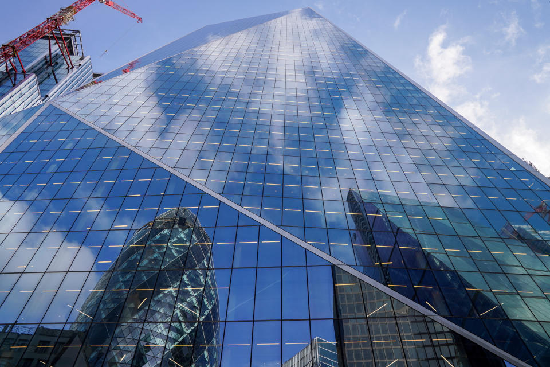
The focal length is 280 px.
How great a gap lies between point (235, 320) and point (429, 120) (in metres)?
37.4

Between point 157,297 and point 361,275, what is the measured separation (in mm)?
14083

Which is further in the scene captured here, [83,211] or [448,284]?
[83,211]

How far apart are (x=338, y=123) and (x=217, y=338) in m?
29.2

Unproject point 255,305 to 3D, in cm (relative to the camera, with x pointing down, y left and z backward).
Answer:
(805, 130, -1848)

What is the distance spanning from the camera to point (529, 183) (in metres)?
30.3

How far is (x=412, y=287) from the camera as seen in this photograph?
776 inches

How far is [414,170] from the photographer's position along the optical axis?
30.7 meters

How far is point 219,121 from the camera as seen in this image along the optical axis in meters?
35.9

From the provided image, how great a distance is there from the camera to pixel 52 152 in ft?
101

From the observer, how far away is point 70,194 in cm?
2592

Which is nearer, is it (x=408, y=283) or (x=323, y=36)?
(x=408, y=283)

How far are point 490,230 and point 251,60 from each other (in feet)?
158

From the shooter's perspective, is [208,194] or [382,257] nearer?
[382,257]

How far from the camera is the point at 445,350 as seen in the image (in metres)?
16.8

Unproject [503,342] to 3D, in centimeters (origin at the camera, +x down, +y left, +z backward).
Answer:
(982, -1419, -1741)

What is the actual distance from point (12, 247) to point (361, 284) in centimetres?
2629

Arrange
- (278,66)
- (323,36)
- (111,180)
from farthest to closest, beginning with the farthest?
(323,36) → (278,66) → (111,180)

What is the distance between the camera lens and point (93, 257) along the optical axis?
21078 mm

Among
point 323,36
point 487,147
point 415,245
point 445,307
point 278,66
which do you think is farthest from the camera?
point 323,36

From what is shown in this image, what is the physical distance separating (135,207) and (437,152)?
3347 cm

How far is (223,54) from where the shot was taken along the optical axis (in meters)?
57.9

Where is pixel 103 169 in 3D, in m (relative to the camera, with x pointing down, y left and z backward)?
(-1.42, 17.36, -28.50)
